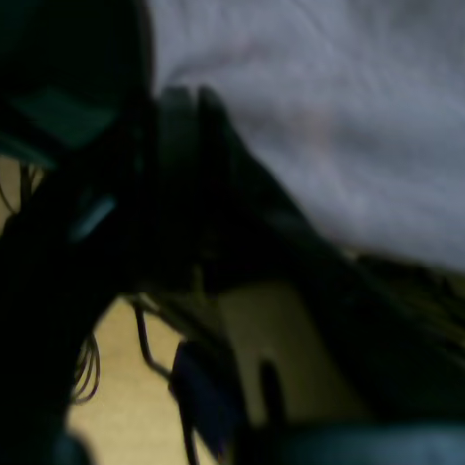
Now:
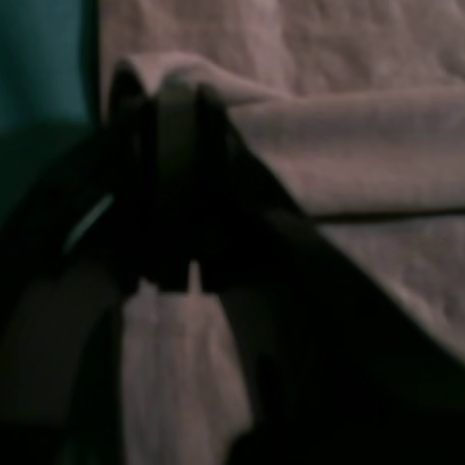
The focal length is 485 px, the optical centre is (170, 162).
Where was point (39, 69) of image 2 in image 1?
out of view
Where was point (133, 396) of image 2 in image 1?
out of view
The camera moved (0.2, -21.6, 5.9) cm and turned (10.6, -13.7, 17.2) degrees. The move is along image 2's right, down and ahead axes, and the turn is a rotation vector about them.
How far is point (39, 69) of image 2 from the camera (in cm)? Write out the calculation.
Match in image 1: out of view, so can't triangulate
Estimated depth: about 13.5 cm
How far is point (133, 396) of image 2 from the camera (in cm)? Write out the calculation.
Match in image 1: out of view, so can't triangulate
Estimated depth: about 11.9 cm
